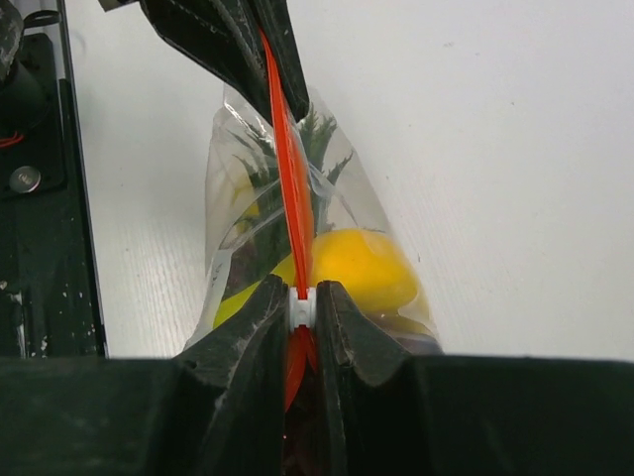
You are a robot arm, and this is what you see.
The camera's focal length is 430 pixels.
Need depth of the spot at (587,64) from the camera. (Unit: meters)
It's about 0.506 meters away.
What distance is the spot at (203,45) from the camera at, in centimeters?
Roughly 18.0 centimeters from the viewpoint.
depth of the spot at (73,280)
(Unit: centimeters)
Somewhere near 39.9 centimeters.
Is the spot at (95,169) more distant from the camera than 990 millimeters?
no
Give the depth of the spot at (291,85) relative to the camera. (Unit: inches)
Looks like 6.5 inches.
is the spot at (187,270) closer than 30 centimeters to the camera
no
